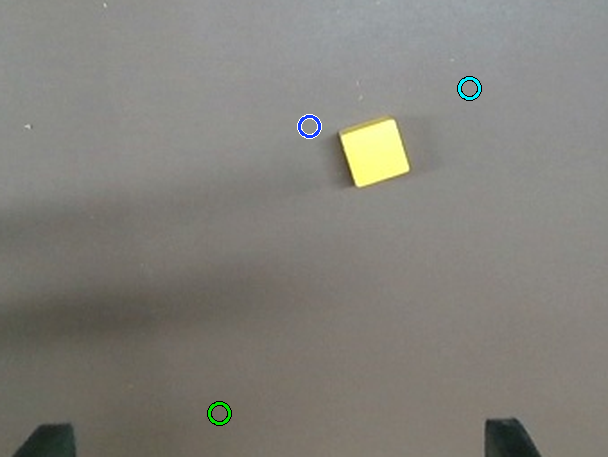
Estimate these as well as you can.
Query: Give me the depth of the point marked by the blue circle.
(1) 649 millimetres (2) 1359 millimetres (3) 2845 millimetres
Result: (1)
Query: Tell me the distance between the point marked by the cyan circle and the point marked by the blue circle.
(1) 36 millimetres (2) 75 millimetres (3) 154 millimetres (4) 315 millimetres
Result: (3)
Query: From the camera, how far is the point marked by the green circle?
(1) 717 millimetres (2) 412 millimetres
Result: (1)
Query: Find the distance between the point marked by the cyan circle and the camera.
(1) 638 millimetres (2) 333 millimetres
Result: (1)
